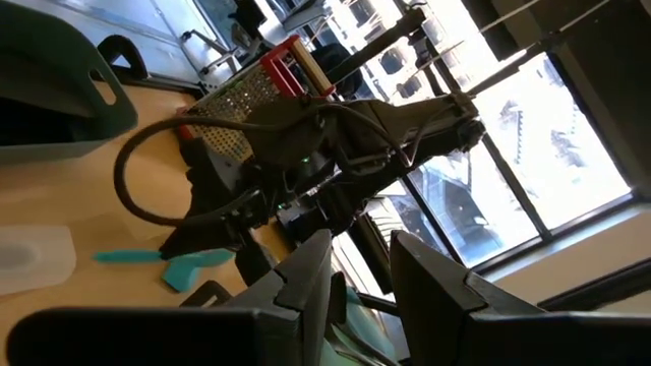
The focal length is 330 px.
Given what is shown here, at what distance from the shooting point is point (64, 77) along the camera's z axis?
14.70 inches

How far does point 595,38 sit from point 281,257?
353.9cm

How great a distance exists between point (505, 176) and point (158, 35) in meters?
3.31

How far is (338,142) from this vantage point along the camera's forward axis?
33.0 centimetres

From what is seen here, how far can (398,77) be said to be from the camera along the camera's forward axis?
3.25m

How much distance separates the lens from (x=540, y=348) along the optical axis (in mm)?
40

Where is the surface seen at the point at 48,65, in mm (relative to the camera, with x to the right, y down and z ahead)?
(-314, -135, 364)

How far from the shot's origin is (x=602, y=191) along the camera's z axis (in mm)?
3055

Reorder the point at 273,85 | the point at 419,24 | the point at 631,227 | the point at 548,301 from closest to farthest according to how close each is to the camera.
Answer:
1. the point at 273,85
2. the point at 548,301
3. the point at 419,24
4. the point at 631,227

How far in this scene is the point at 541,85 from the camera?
10.017 feet

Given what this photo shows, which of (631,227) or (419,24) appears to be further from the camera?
(631,227)

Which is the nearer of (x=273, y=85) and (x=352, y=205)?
(x=273, y=85)

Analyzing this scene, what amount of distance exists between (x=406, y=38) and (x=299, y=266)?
3.594 feet

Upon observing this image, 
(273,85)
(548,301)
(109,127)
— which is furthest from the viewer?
(548,301)

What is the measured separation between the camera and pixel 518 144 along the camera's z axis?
10.511 ft

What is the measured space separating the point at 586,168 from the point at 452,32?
1.81m

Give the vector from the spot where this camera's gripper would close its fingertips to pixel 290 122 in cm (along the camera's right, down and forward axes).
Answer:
(-4.6, -7.9, 19.8)

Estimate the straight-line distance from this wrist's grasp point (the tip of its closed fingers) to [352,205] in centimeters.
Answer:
54.8

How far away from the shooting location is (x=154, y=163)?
0.48m

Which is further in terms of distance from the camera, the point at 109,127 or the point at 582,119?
the point at 582,119

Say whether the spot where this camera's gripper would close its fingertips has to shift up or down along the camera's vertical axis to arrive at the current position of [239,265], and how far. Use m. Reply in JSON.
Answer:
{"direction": "down", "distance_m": 0.067}

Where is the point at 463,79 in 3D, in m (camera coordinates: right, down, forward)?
(1.323, -1.049, 3.217)

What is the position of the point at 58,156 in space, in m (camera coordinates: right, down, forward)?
(-0.280, -0.032, 0.338)

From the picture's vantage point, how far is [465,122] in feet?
1.53

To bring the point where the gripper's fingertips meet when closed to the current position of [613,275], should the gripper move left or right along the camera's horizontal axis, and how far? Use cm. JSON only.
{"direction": "right", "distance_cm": 48.7}

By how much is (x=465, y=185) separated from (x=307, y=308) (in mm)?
3643

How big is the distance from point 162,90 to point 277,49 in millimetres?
234
